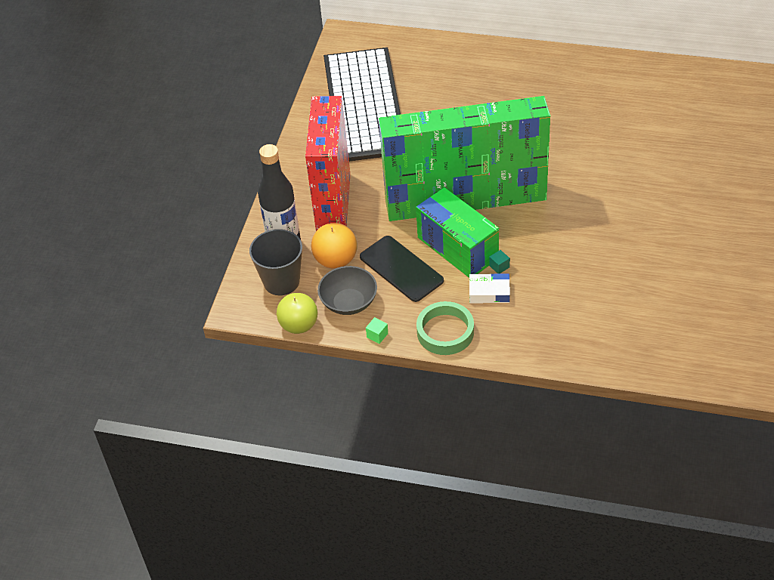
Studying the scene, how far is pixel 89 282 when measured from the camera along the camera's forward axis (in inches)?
131.51

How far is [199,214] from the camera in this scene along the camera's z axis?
11.386ft

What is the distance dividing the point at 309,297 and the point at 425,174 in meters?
0.306

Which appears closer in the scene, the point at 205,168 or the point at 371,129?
the point at 371,129

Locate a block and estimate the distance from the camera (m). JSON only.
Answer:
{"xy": [376, 330], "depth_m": 2.255}

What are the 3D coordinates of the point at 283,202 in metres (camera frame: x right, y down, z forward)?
(-0.174, -0.147, 2.307)

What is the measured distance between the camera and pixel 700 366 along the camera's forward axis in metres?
2.202

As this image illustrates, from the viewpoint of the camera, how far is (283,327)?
7.446 feet

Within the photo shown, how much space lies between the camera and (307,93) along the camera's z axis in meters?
2.684

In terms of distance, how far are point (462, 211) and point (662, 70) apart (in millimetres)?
597

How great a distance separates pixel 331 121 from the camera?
2.343m

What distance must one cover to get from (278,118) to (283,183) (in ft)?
4.671

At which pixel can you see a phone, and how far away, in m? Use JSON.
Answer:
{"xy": [401, 268], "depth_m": 2.364}

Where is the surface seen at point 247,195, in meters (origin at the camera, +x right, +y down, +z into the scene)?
(-0.357, -0.243, 3.504)

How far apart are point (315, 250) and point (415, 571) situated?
1.971ft

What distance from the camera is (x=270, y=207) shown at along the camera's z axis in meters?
2.311

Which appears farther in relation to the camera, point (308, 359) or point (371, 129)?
point (308, 359)

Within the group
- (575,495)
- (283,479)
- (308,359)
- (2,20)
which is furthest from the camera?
(2,20)

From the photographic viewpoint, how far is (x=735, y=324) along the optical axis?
225.4 cm
